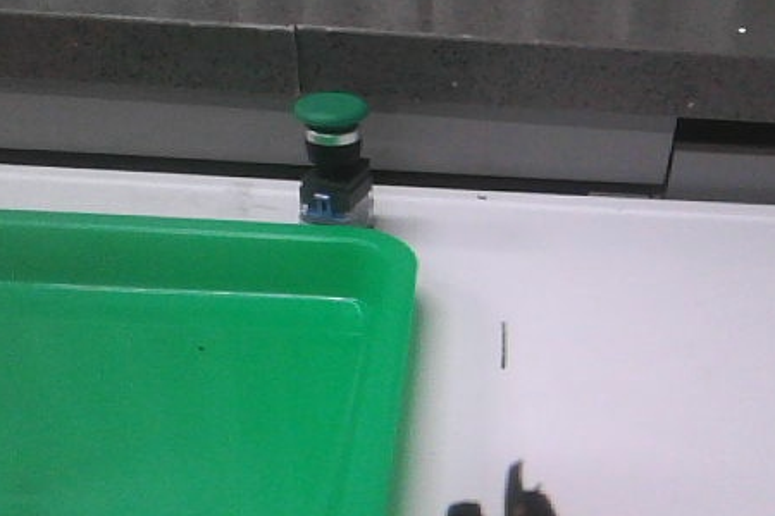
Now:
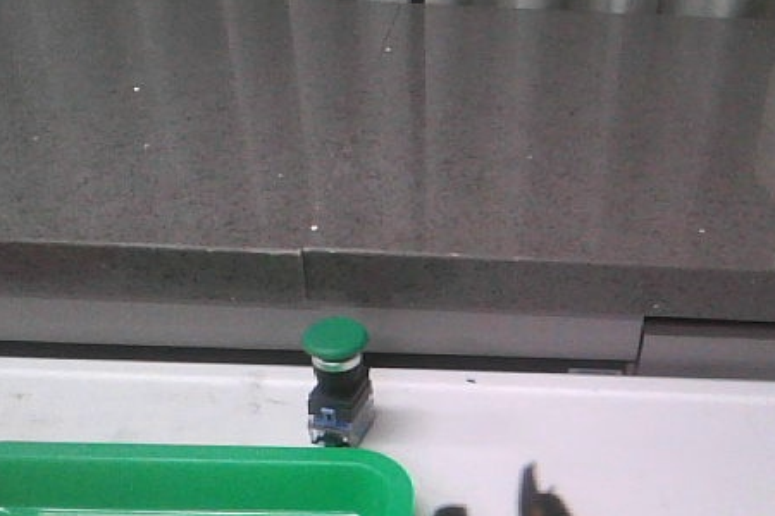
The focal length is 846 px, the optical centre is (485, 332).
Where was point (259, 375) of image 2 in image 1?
[246, 185]
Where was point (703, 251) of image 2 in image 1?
[745, 45]
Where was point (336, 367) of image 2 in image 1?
[331, 140]
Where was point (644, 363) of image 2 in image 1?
[674, 187]
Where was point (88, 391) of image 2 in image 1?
[57, 191]
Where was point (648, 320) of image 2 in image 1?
[681, 127]
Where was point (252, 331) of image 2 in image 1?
[240, 136]
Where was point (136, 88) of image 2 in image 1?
out of view
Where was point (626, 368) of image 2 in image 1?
[653, 193]
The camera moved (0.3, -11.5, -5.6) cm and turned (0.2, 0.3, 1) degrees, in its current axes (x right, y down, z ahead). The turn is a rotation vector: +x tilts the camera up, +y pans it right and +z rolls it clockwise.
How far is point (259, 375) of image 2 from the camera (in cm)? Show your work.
Same point in image 1: (246, 185)
Lens distortion: small
Corrected for the turn = (246, 185) rotated by (-0.2, -0.3, -1) degrees = (239, 192)
Parallax in y = 192 - 375 = -183 px
Pixels from centre = 192 - 332 = -140 px
Depth = (focal length * move down - pixels from centre * move ahead) / parallax = (846 * (-11.5) - (-140) * (-5.6)) / (-183) = (-9729 - 784) / (-183) = -10513 / (-183) = 57.4 cm
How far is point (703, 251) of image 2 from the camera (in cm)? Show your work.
Same point in image 1: (745, 45)
Lens distortion: small
Corrected for the turn = (745, 45) rotated by (-0.2, -0.3, -1) degrees = (735, 44)
Parallax in y = 44 - 251 = -207 px
Pixels from centre = 44 - 332 = -288 px
Depth = (focal length * move down - pixels from centre * move ahead) / parallax = (846 * (-11.5) - (-288) * (-5.6)) / (-207) = (-9729 - 1612.8) / (-207) = -11341.8 / (-207) = 54.8 cm
